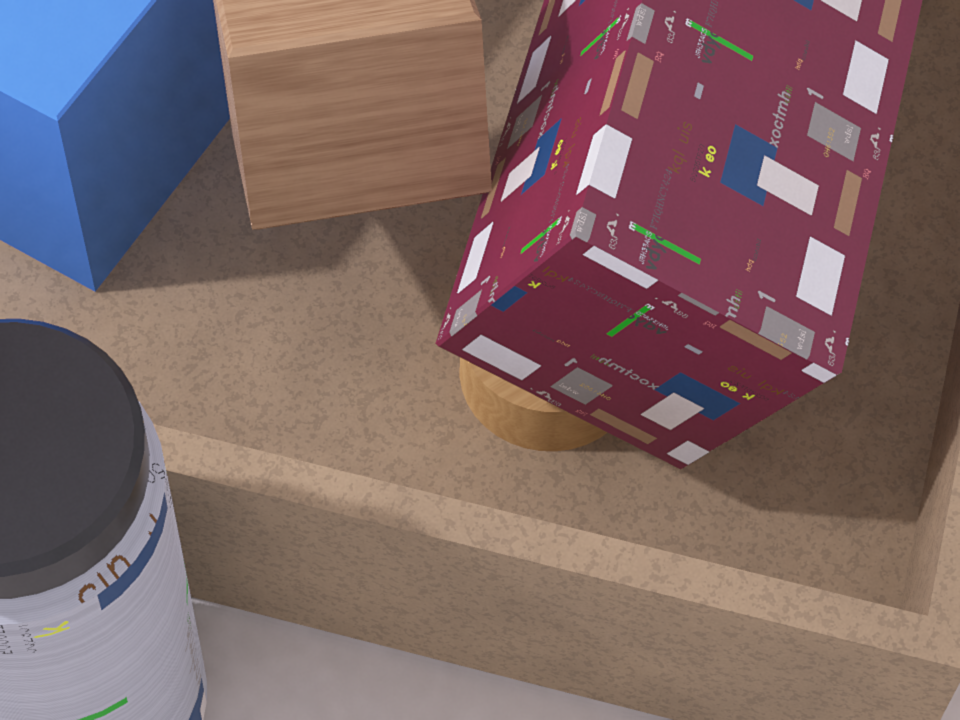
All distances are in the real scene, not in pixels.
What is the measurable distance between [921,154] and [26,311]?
0.847ft

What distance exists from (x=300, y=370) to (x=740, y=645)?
6.23 inches

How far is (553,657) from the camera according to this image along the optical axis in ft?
2.046

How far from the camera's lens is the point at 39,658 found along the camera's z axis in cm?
52.6

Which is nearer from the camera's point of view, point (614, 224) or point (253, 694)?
point (614, 224)

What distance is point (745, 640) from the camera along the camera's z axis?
0.584m

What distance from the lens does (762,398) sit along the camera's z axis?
0.604m

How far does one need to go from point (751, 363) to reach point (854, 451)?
0.092m

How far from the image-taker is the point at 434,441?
2.204ft

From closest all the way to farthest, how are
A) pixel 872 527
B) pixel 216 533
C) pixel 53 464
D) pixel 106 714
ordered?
pixel 53 464 → pixel 106 714 → pixel 216 533 → pixel 872 527

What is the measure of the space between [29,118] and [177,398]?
0.305 ft

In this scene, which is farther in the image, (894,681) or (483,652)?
(483,652)

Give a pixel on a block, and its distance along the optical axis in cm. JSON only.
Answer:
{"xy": [354, 104], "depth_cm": 61.6}

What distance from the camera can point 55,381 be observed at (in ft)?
1.682

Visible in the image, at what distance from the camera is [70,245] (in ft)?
2.212

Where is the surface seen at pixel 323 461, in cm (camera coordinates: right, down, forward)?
(-4.2, 2.7, 66.8)

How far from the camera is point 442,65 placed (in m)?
0.613

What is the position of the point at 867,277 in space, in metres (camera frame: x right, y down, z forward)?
(0.108, -0.023, 0.700)
